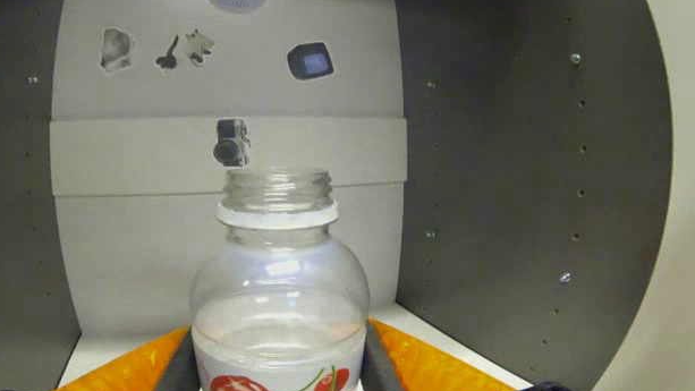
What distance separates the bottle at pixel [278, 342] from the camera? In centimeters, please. 10.2 cm
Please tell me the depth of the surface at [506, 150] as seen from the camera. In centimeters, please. 25.2 cm
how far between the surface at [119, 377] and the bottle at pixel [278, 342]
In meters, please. 0.056 m
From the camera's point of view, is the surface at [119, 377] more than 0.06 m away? yes
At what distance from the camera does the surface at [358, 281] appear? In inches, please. 5.0 in
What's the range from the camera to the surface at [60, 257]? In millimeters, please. 244 mm
